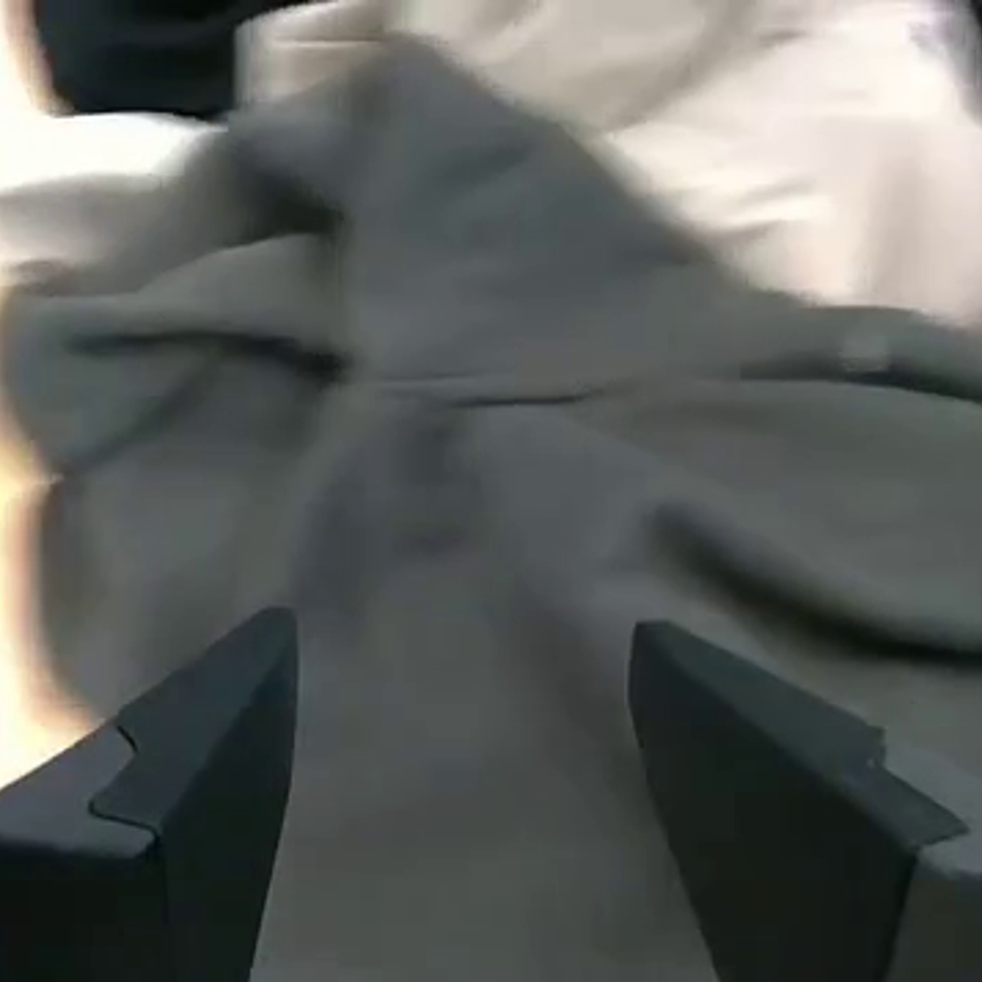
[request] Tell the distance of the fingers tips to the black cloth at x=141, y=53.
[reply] approx. 0.324 meters
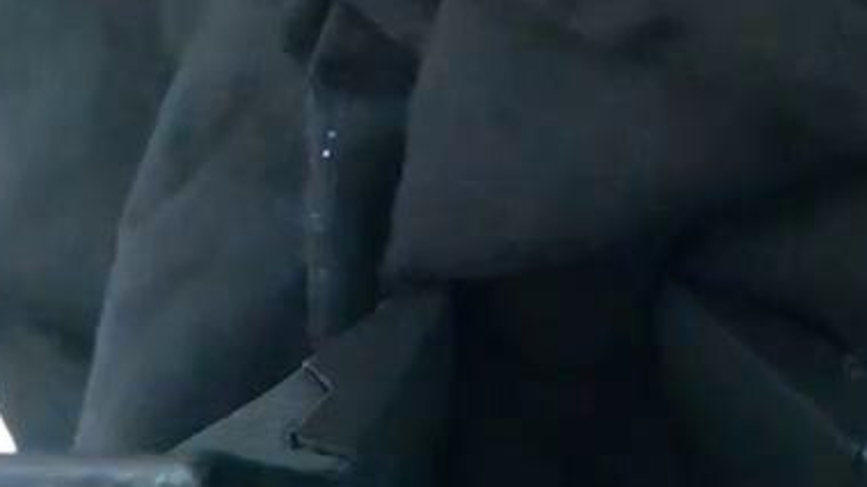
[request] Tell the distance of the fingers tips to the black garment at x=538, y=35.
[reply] approx. 0.044 meters
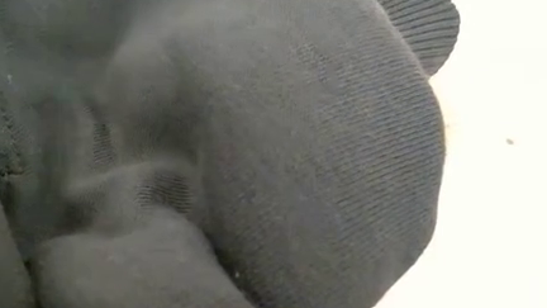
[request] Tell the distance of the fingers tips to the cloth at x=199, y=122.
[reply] approx. 0.054 meters
